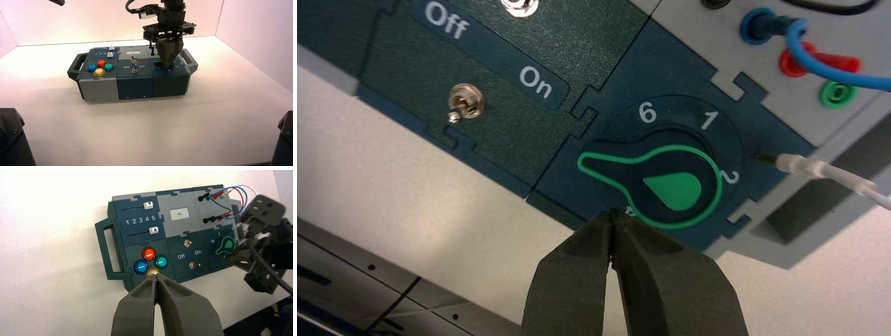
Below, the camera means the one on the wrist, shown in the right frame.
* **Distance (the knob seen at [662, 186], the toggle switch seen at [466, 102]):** 10 cm.
